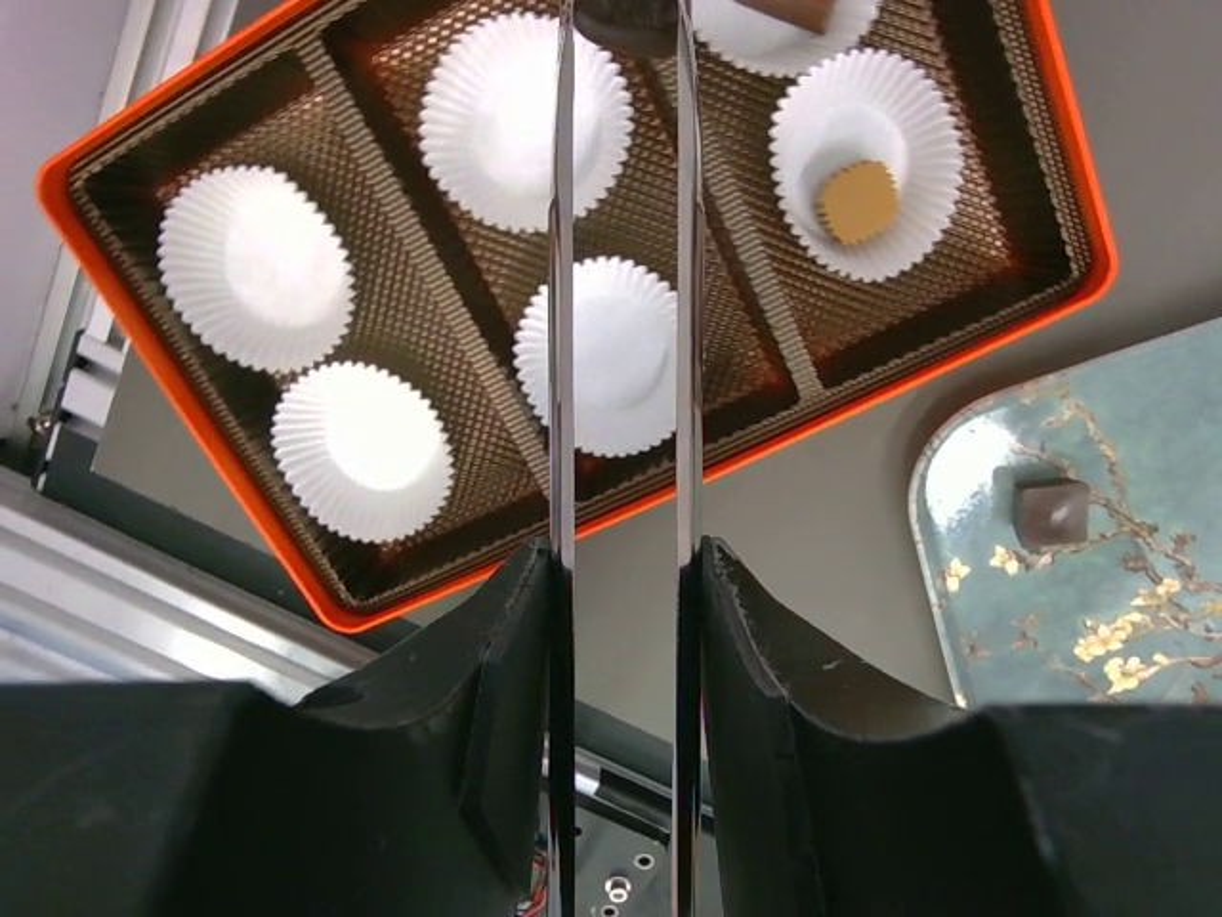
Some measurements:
Is a small cleared corner of the counter enough for the dark square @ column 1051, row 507 if it's enough for the white paper cup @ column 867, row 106?
yes
Dragging the mouse pointer from the white paper cup to the dark square in this image, which way would it move, right or left?
right
If the arm on the image's right takes whichever of the two is further right, which does it take, the dark square or the white paper cup?
the dark square
If the photo were a map with north at the top, would the dark square be north of the white paper cup?
no
